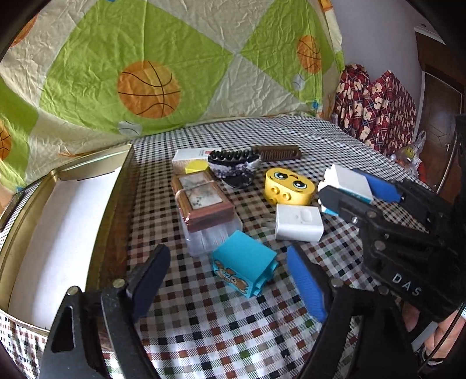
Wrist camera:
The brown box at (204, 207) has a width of 4 cm.
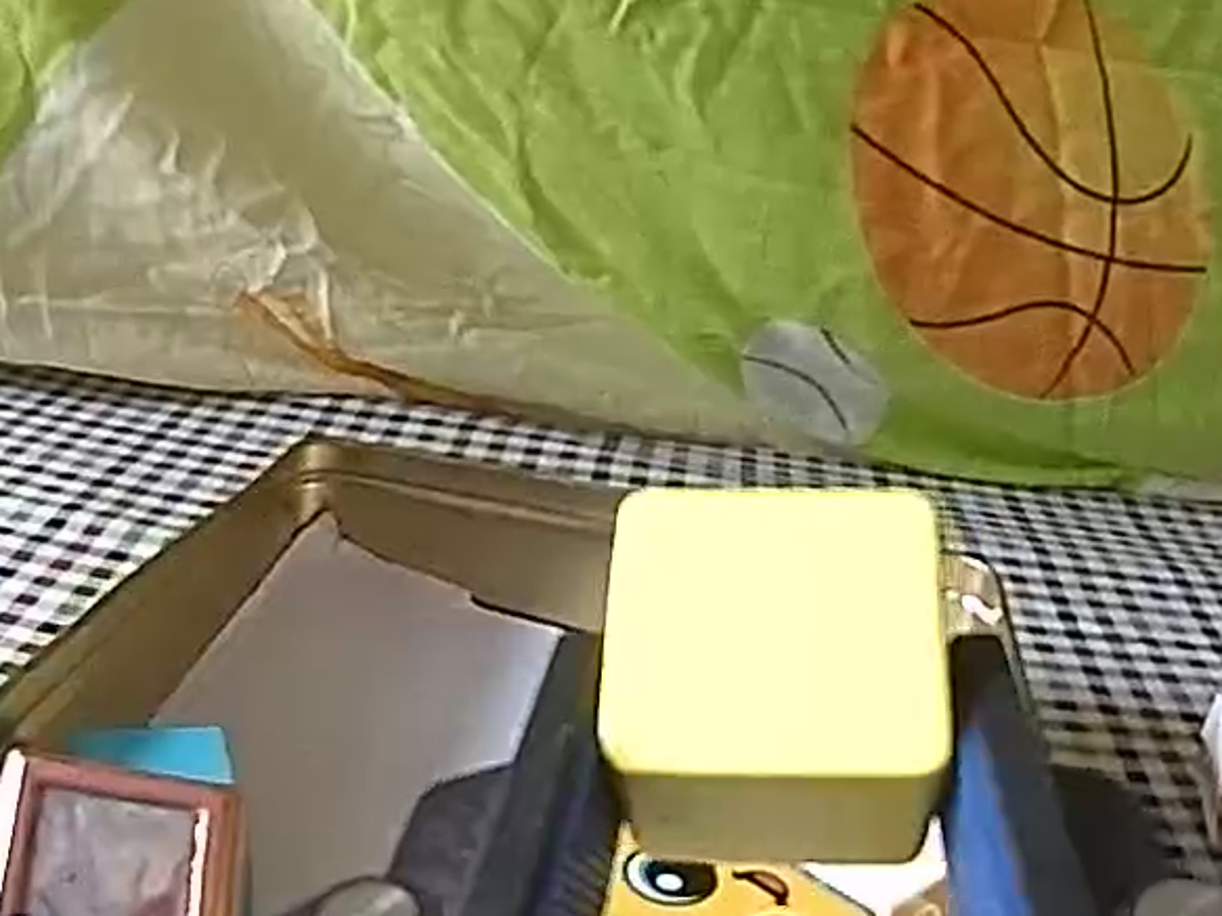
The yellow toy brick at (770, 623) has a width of 3 cm.
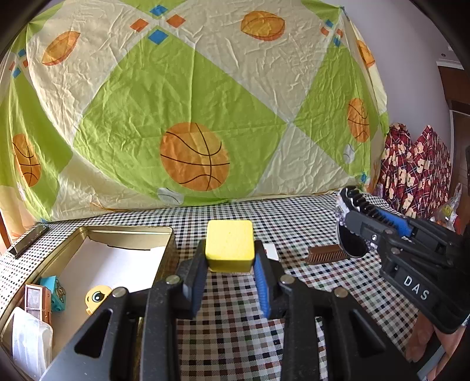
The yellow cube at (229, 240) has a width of 3 cm.
